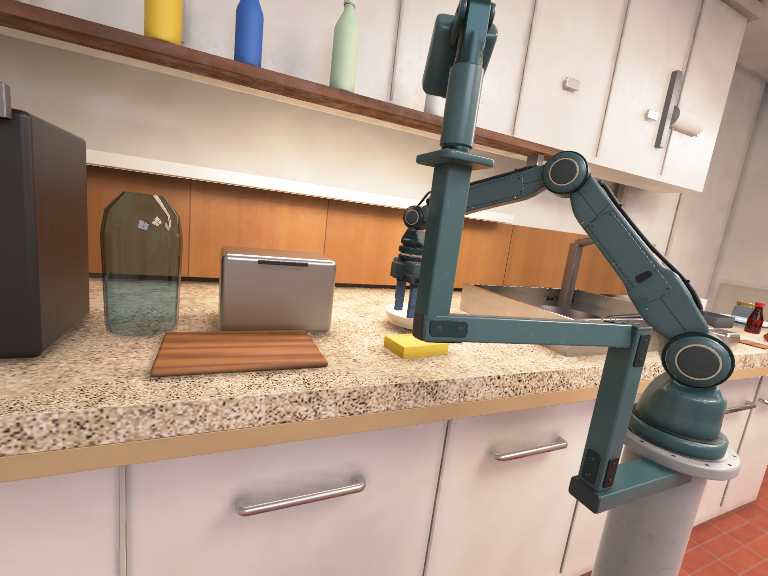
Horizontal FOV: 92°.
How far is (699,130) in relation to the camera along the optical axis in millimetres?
2047

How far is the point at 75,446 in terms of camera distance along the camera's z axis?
533 mm

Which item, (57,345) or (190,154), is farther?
(190,154)

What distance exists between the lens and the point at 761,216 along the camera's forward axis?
291.3 centimetres

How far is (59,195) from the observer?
0.711 metres

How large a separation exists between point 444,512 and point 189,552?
62.9 cm

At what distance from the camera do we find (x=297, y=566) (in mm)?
855

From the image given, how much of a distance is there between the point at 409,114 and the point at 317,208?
525 millimetres

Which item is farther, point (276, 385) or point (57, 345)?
point (57, 345)

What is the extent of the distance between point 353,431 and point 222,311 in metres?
0.422

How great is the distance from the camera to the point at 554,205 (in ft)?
7.480

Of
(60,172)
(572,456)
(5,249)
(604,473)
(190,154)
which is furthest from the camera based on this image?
(190,154)

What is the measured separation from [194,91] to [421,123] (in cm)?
89.4

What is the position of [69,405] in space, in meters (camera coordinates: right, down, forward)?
(-0.455, 0.170, 0.532)

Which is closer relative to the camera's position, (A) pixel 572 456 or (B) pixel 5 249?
(B) pixel 5 249

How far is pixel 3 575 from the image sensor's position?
617 mm

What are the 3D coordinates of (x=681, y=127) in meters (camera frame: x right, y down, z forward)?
(1.615, -0.871, 1.998)

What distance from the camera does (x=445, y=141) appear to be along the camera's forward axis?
35.6 cm

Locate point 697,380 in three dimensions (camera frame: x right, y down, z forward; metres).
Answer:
(0.484, 0.143, 0.568)

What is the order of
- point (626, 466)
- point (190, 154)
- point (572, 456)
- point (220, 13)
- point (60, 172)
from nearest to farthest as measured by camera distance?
point (626, 466), point (60, 172), point (220, 13), point (572, 456), point (190, 154)

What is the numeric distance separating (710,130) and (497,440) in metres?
2.371

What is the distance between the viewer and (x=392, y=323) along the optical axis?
1174 mm

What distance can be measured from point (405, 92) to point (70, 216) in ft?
3.644
